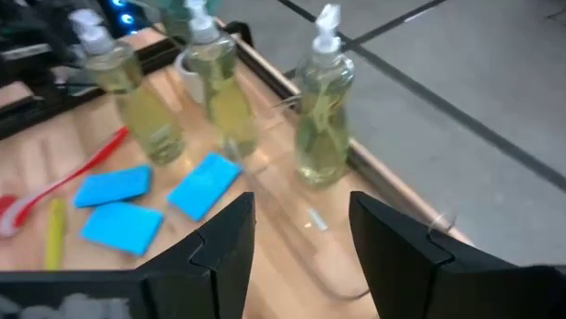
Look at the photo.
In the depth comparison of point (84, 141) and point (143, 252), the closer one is point (143, 252).
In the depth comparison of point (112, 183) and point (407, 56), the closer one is point (112, 183).
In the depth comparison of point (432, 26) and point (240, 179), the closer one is point (240, 179).
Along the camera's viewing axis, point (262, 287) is 0.380 meters out.
